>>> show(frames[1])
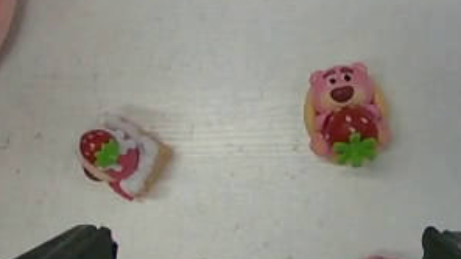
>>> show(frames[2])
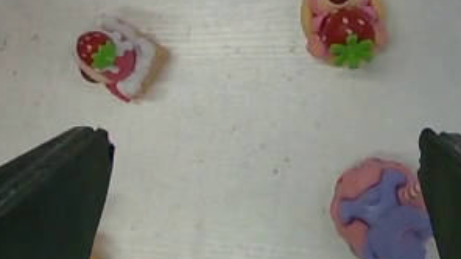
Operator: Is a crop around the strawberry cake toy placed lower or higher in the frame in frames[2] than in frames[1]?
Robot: higher
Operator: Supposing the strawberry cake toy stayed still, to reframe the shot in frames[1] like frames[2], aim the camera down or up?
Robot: down
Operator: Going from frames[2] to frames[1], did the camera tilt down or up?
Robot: up
